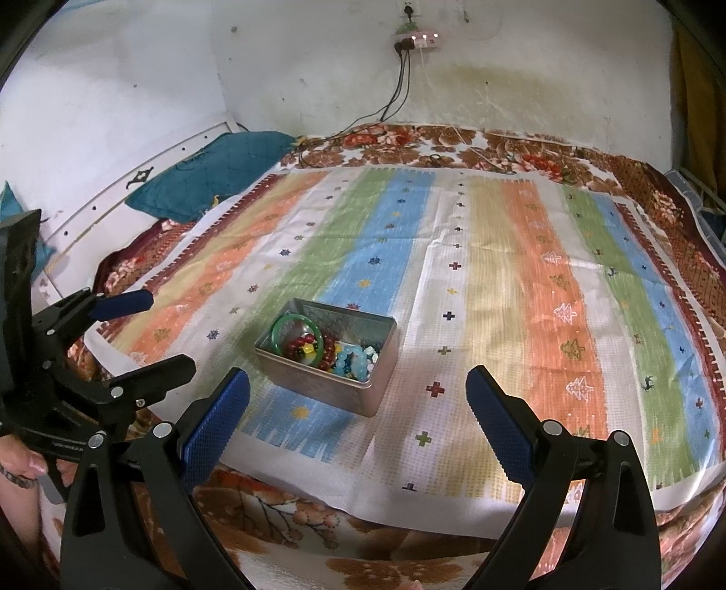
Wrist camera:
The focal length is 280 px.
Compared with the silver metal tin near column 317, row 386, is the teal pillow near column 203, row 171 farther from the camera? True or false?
true
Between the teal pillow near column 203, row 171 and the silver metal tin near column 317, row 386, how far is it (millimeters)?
888 millimeters
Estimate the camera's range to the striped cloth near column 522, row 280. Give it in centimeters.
39.8 centimeters
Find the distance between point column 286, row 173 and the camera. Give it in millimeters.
926 millimeters
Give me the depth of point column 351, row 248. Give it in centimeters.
52.5 centimeters
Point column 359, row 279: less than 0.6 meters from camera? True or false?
true
